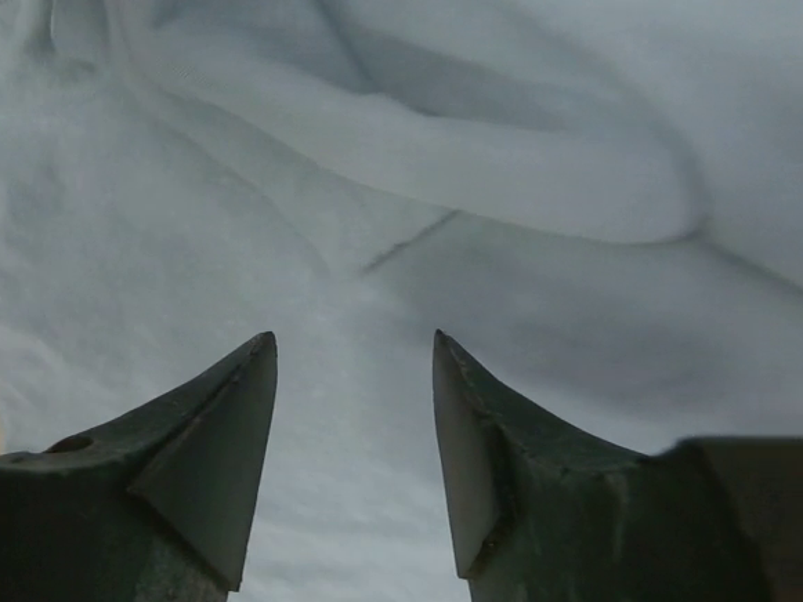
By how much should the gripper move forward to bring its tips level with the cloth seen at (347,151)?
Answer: The forward distance from the fingertips along the gripper's axis to the cloth seen at (347,151) is 66 millimetres.
